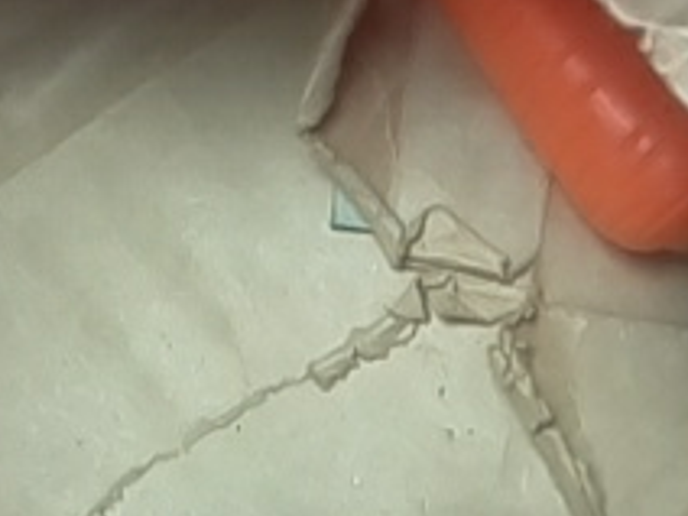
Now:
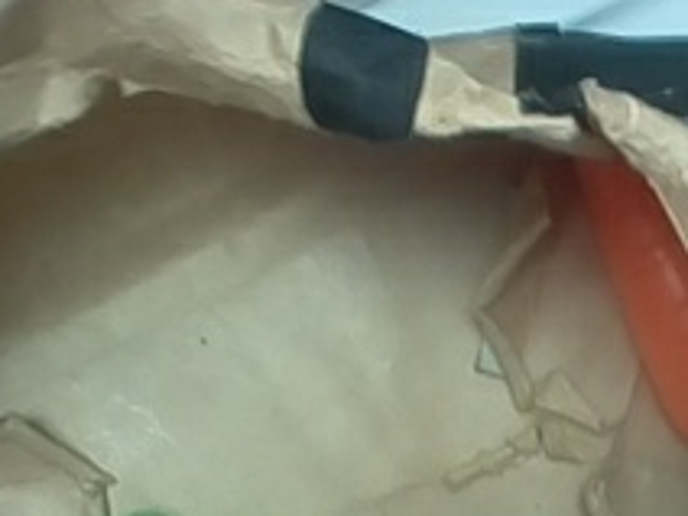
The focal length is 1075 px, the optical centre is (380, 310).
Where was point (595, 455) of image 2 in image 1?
[505, 310]
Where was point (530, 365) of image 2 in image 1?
[398, 205]
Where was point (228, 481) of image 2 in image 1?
[35, 419]
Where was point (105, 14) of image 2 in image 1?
out of view
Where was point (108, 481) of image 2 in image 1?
out of view
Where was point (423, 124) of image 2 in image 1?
out of view
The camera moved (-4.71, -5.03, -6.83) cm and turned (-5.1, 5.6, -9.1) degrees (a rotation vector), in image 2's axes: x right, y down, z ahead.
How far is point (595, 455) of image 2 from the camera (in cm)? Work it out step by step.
In image 1: (505, 310)
Lens distortion: small
Without the rotation = (505, 310) rotated by (5.1, -5.6, 9.1) degrees = (406, 226)
Shift in y = 226 − 455 = -229 px
Pixels from centre = 226 − 310 = -84 px
Depth = (focal length × move down − pixels from centre × move ahead) / shift = (1075 × (-5.03) − (-84) × (-6.83)) / (-229) = (-5407.25 − 573.72) / (-229) = -5980.97 / (-229) = 26.1 cm
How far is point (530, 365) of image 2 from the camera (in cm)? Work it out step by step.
In image 1: (398, 205)
Lens distortion: small
Without the rotation = (398, 205) rotated by (5.1, -5.6, 9.1) degrees = (317, 103)
Shift in y = 103 − 365 = -262 px
Pixels from centre = 103 − 310 = -207 px
Depth = (focal length × move down − pixels from centre × move ahead) / shift = (1075 × (-5.03) − (-207) × (-6.83)) / (-262) = (-5407.25 − 1413.81) / (-262) = -6821.06 / (-262) = 26.0 cm
